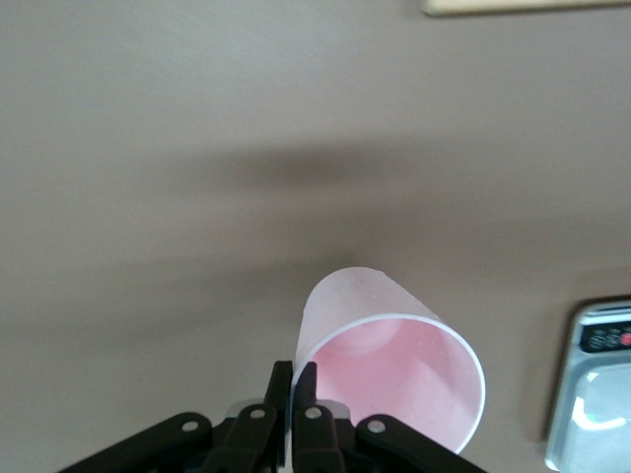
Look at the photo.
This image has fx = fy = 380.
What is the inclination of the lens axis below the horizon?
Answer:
Approximately 69 degrees
